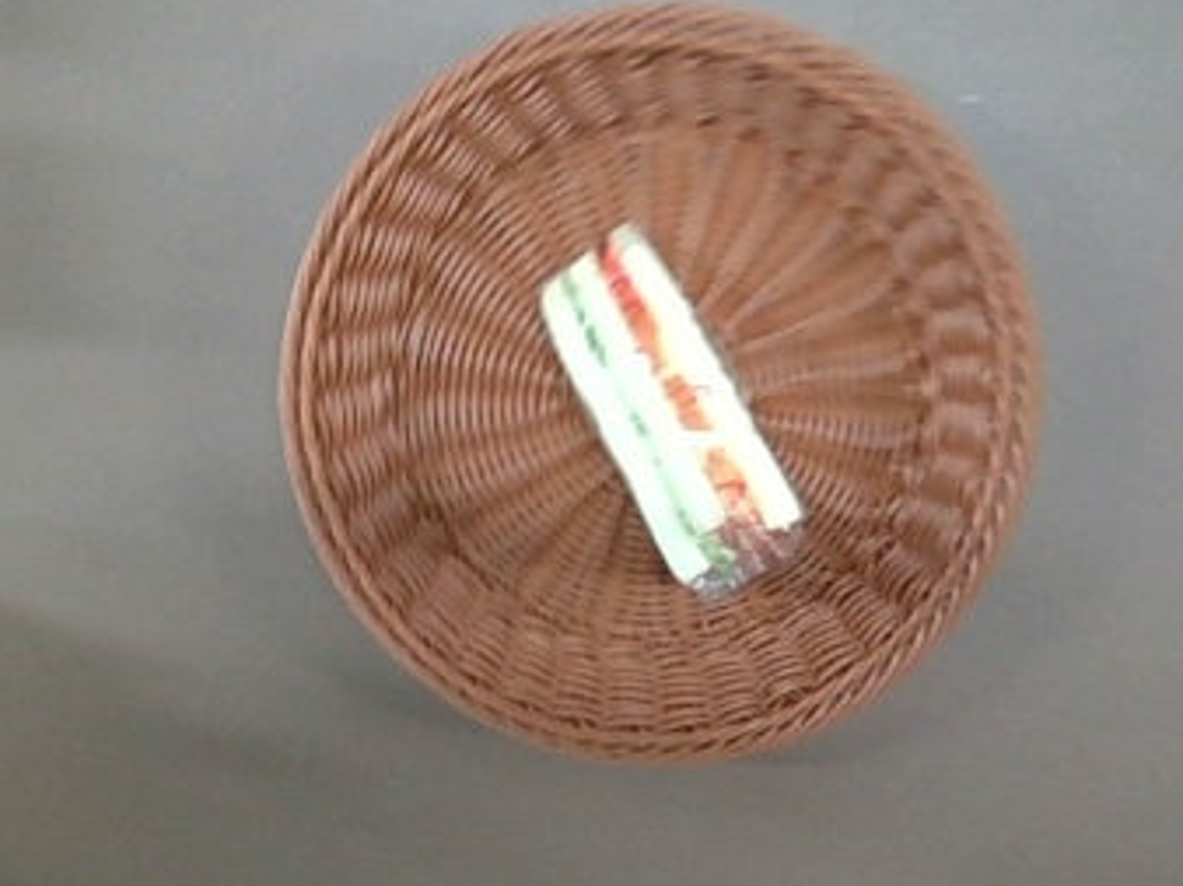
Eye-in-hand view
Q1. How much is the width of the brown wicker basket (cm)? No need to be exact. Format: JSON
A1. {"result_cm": 29}

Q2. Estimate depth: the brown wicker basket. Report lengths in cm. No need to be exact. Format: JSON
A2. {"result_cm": 55}

